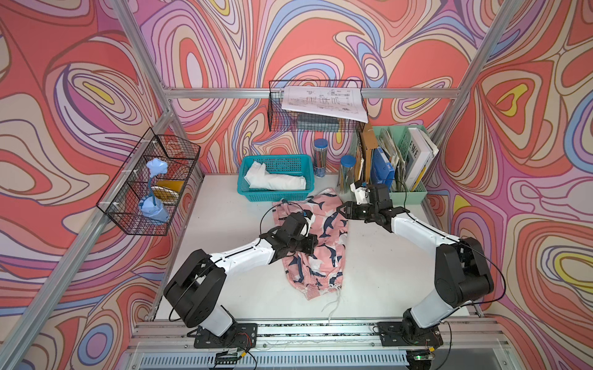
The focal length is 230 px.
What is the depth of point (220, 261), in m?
0.486
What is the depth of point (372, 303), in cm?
82.2
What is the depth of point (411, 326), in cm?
65.7
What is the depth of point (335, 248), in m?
0.903
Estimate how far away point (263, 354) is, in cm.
71.8
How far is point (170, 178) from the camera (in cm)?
84.9
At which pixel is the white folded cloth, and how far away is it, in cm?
(257, 176), 111.7 cm
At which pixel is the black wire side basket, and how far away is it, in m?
(151, 191), 0.715 m
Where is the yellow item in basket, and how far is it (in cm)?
(168, 191), 71.8 cm
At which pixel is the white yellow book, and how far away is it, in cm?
(422, 150), 94.4 cm
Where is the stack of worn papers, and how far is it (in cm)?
(400, 182), 102.0 cm
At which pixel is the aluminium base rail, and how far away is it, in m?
(349, 346), 0.735 m
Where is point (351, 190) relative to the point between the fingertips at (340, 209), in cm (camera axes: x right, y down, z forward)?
3.1, -7.9, -5.9
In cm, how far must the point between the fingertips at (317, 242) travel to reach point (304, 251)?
10.5
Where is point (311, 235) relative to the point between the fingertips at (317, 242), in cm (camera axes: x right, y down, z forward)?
-2.8, -4.4, -9.1
